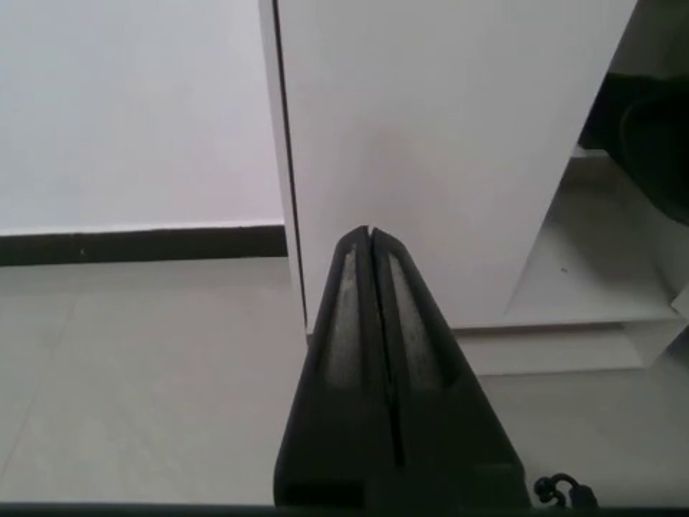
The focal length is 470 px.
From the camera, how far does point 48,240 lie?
2.307 feet

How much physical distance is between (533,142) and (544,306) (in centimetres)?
26.5

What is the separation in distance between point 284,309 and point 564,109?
0.473 meters

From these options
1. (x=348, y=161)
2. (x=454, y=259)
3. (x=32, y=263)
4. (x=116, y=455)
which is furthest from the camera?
(x=32, y=263)

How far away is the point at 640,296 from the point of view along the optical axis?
1.886 feet

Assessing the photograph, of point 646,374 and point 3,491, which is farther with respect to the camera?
point 646,374

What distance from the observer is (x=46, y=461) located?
0.559m

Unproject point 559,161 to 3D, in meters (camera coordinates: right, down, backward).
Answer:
(0.173, -0.079, -0.382)

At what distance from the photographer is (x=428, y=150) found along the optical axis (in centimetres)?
36.4

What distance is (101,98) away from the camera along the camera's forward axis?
0.568 meters

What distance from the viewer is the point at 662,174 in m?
0.364

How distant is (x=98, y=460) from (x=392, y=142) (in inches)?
20.64

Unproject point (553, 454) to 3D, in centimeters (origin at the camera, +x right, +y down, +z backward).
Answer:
(26.3, 24.8, -58.9)

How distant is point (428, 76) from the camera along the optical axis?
32.1 centimetres

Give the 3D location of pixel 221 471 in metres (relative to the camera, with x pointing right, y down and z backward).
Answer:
(-0.151, 0.260, -0.557)

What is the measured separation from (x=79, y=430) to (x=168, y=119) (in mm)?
417

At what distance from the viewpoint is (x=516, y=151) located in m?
0.372

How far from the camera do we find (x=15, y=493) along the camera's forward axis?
0.529 meters

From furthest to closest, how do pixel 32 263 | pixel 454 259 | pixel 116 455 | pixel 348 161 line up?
1. pixel 32 263
2. pixel 116 455
3. pixel 454 259
4. pixel 348 161

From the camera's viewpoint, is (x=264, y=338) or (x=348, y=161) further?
(x=264, y=338)

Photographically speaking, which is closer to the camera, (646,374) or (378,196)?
(378,196)

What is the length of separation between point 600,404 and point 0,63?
86.9 cm

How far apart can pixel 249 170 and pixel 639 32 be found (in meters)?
0.511
